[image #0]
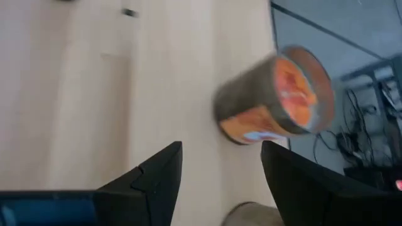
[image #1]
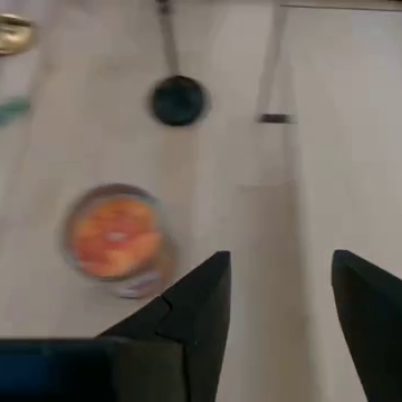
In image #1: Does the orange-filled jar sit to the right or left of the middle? Left.
